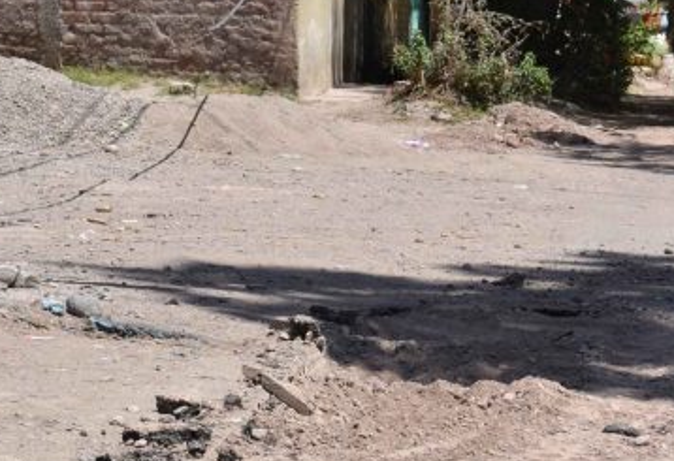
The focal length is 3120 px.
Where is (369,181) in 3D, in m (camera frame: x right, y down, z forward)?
(0.25, -0.37, 23.68)

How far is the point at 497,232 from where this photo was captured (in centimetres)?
1972

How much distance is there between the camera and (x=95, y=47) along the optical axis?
104ft

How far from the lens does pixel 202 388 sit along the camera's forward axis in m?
11.6

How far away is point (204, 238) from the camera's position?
59.4ft

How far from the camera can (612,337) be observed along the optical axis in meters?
14.3

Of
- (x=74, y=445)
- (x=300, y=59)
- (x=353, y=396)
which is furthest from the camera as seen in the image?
(x=300, y=59)

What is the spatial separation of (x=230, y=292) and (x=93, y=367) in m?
3.20

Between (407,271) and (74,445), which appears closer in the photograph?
(74,445)

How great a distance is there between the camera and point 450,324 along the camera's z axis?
565 inches

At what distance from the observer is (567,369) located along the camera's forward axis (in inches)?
520

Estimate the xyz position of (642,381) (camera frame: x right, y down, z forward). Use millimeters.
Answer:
(1280, 630, 13032)

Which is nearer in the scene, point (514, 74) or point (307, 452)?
point (307, 452)

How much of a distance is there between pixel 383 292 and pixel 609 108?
21557 millimetres

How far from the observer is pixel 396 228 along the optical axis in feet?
64.3

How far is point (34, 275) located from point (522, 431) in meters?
4.10

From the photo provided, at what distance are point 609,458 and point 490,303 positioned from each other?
4.26 m

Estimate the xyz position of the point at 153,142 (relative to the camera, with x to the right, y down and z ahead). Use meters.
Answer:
(-1.50, -0.72, 25.58)

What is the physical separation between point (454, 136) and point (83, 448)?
1898 centimetres

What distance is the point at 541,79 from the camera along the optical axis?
32.5 metres

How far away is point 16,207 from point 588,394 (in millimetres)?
7382

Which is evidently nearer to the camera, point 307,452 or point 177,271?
point 307,452

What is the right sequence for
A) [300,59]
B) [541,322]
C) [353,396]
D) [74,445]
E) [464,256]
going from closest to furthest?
[74,445] → [353,396] → [541,322] → [464,256] → [300,59]
